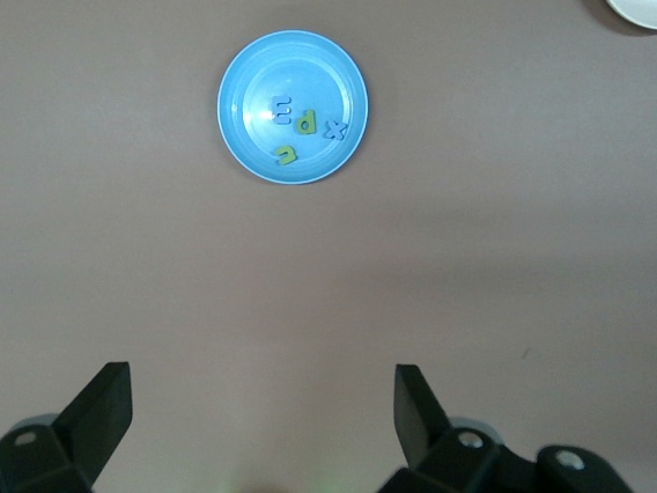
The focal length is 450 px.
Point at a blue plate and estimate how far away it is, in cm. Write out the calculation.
Location: (293, 104)
Opposite edges: (293, 30), (293, 183)
Size in pixels = 183 - 30 = 153 px
Actual size: about 19.9 cm
Depth = focal length * actual size / size in pixels = 450 * 19.9 / 153 = 58.5 cm
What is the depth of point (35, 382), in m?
0.689
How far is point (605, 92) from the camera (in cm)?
59.8
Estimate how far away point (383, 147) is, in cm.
61.8
